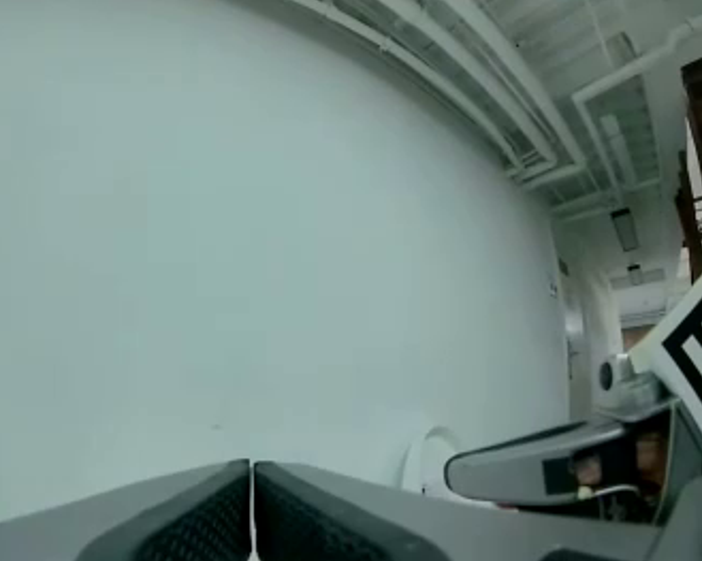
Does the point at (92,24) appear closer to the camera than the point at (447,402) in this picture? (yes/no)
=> yes
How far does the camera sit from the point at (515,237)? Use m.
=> The point at (515,237) is at a depth of 1.983 m.
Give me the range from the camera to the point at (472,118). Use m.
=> The camera is separated from the point at (472,118) by 1.795 m.
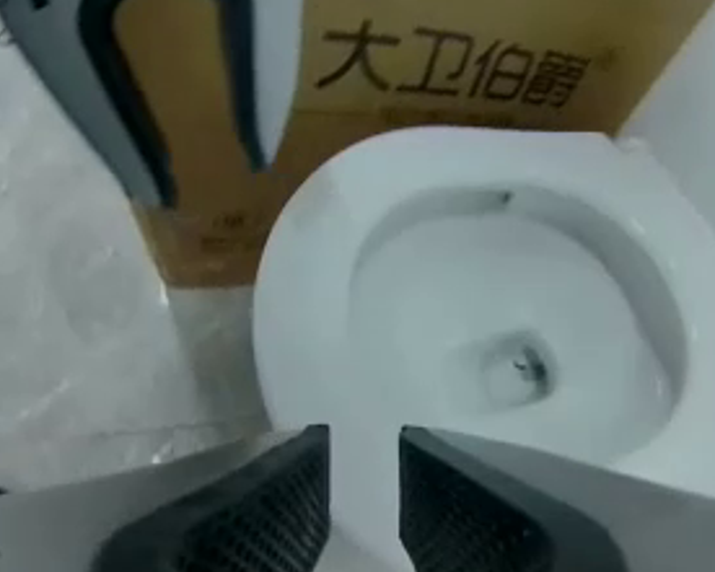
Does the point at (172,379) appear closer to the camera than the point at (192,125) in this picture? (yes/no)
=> no
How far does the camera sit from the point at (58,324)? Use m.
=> The point at (58,324) is at a depth of 0.607 m.
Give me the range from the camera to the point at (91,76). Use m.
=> The camera is separated from the point at (91,76) by 0.114 m.
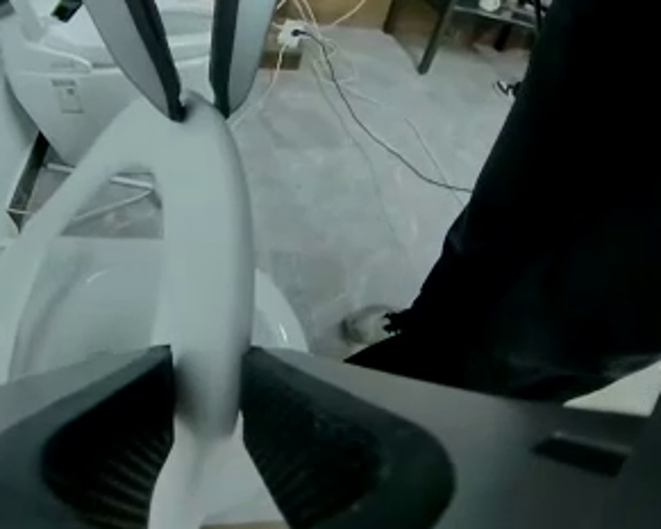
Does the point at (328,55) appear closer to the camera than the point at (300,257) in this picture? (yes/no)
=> no
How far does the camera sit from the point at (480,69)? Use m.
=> The point at (480,69) is at a depth of 1.792 m.
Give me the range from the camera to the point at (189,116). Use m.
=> The camera is separated from the point at (189,116) by 0.148 m.
